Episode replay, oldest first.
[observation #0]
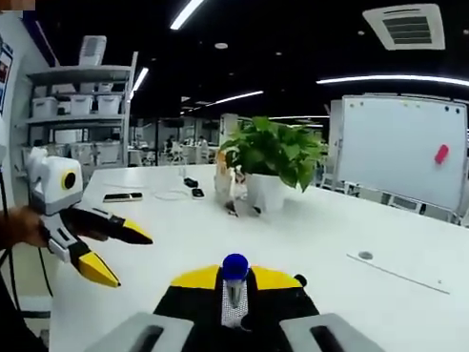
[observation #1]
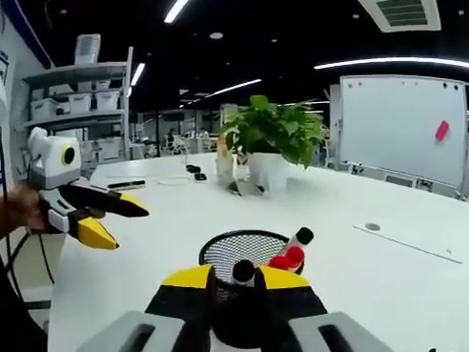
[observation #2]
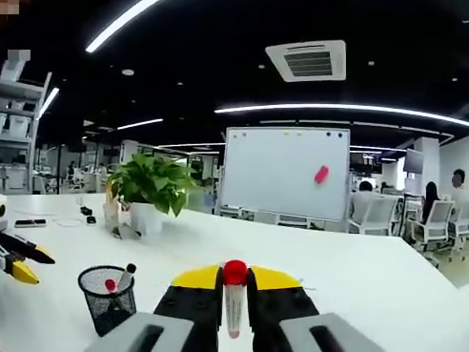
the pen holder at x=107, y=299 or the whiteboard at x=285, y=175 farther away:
the whiteboard
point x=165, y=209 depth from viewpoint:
2.4 feet
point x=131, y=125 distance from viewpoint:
15.6 feet
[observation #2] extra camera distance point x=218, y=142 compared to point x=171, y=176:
13.3 feet
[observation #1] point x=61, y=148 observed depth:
0.6 feet
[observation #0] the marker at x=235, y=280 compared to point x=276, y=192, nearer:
the marker at x=235, y=280
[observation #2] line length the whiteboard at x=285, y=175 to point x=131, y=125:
15.7 feet
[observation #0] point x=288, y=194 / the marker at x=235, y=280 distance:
2.9 feet
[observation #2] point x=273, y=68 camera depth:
9.2 feet
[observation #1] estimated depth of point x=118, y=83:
10.5 feet
